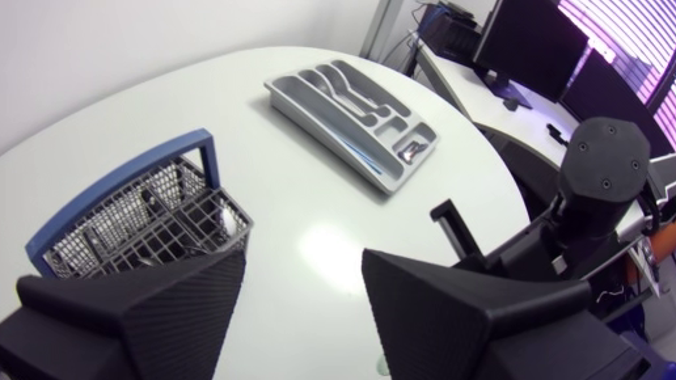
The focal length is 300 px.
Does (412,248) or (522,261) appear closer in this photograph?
(522,261)

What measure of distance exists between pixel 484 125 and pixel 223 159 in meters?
0.872

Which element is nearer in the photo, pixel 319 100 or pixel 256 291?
pixel 256 291

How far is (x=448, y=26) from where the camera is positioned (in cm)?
113.0

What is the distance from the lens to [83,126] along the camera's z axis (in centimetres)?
43.9

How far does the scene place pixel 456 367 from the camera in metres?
0.049

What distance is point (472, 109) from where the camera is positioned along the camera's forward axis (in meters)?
0.998

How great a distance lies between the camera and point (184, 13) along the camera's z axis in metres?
0.550

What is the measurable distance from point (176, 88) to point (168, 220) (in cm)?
45.1

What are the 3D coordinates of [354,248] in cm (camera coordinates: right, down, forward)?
(2.8, 9.5, 47.9)

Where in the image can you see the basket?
(147,222)

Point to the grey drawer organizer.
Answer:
(349,112)

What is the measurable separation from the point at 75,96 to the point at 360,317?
72.7 centimetres

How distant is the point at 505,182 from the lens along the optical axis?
2.472ft

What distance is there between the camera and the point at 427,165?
0.679m

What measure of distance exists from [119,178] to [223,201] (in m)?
0.144

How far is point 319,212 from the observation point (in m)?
0.502

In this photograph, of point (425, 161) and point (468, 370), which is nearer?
point (468, 370)

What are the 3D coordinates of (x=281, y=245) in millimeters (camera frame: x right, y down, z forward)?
(-86, 85, 441)
